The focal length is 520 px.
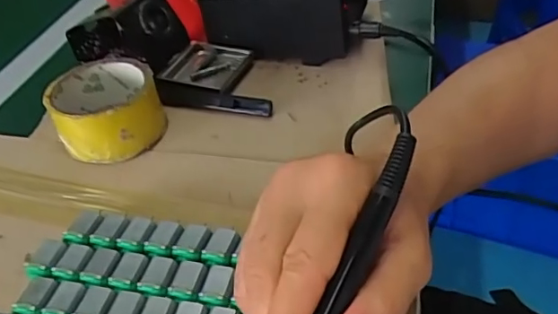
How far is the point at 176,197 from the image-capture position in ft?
1.252

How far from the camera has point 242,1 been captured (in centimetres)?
47.5

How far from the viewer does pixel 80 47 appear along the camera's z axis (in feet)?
1.687

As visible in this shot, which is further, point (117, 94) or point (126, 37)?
point (126, 37)

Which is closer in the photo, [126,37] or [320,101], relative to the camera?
[320,101]

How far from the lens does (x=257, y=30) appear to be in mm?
485

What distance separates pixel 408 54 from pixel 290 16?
0.135m

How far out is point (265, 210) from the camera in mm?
248

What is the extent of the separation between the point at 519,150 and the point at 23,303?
0.333m

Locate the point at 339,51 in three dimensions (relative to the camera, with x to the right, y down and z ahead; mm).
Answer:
(57, -99, 491)

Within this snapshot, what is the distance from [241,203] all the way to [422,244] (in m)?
0.158

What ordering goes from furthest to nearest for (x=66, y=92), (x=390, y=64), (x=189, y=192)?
1. (x=390, y=64)
2. (x=66, y=92)
3. (x=189, y=192)

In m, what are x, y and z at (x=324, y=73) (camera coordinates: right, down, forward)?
(0.042, -0.078, 0.490)

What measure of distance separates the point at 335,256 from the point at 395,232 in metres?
0.040

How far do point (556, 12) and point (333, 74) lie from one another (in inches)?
56.83

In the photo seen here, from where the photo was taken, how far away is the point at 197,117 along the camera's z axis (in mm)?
457

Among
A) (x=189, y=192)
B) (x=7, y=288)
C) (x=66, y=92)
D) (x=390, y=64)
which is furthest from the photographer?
(x=390, y=64)

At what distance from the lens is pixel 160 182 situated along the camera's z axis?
39.3 centimetres

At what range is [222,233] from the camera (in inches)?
13.22

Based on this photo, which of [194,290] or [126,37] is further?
[126,37]

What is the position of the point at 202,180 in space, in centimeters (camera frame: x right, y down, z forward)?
(-5.7, 1.8, 39.2)

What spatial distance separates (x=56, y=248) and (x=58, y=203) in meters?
0.064

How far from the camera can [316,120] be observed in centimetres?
44.8
